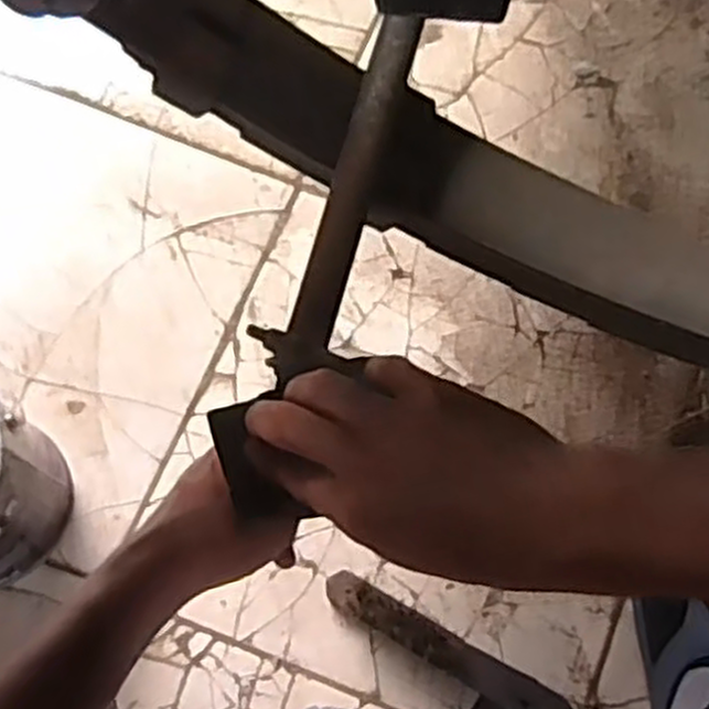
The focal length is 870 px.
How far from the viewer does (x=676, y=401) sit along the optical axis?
0.762 meters

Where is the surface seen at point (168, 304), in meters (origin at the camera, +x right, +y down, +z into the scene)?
(-0.167, -0.041, 0.808)

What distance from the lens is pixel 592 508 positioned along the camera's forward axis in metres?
0.300

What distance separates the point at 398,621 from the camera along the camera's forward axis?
658 millimetres

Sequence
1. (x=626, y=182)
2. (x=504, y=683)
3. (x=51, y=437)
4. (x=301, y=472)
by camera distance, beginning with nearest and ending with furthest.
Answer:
1. (x=301, y=472)
2. (x=504, y=683)
3. (x=51, y=437)
4. (x=626, y=182)

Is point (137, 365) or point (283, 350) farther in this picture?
point (137, 365)

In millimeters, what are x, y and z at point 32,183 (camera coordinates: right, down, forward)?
(-298, -154, 854)

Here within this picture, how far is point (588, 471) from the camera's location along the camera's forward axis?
0.302 metres

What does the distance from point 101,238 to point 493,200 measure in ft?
1.454

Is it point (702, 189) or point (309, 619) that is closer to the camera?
point (309, 619)

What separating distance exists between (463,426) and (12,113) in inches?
27.53

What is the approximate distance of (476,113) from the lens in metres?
0.872

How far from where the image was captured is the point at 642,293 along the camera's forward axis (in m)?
0.512

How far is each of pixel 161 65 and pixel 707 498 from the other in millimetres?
326

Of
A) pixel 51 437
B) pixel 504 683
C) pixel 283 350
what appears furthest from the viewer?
pixel 51 437

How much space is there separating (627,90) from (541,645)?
539mm

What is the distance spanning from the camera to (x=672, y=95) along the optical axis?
0.874m

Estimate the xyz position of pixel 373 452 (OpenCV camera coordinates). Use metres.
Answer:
(0.008, 0.041, 0.350)

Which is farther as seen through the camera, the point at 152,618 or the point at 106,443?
the point at 106,443

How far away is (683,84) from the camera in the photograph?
2.881ft

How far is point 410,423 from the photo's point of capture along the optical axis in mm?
348

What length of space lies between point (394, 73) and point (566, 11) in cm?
51.5

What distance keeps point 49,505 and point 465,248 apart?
0.385m
